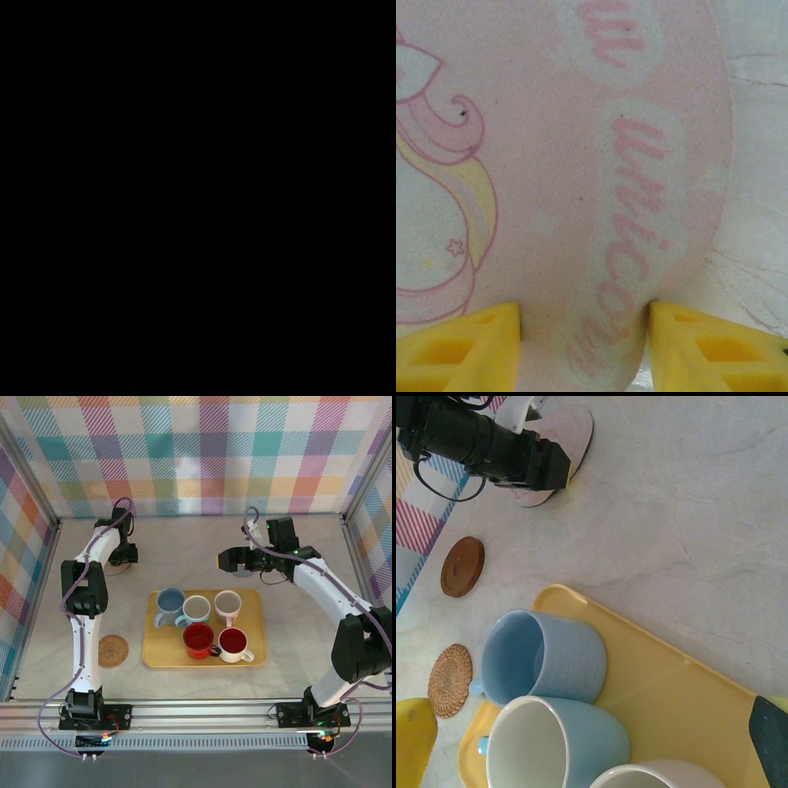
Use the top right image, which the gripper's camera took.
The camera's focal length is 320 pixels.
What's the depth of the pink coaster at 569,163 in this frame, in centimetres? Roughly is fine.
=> 8 centimetres
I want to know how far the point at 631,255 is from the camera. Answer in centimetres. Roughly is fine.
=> 9 centimetres
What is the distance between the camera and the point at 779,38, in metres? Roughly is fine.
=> 0.08 metres
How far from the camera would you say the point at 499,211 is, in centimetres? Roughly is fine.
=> 9 centimetres
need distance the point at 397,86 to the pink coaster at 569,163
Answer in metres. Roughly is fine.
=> 0.05 metres
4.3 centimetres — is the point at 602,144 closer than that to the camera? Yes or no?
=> no
